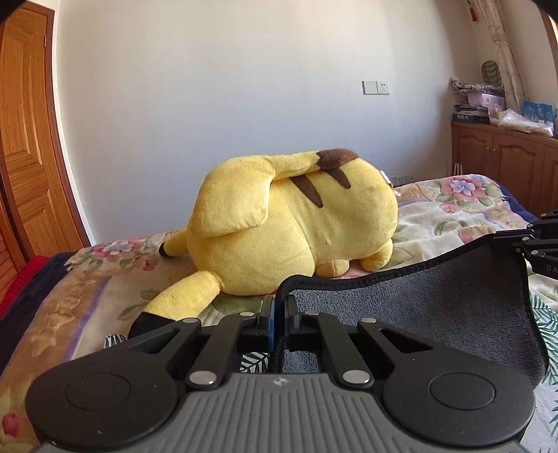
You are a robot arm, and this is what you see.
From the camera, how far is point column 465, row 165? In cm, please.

128.1 cm

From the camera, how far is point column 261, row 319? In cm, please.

10.4 cm

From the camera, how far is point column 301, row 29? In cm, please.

100.8 cm

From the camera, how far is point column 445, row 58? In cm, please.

109.4 cm

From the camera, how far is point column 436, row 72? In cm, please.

114.2 cm

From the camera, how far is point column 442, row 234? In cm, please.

50.6 cm

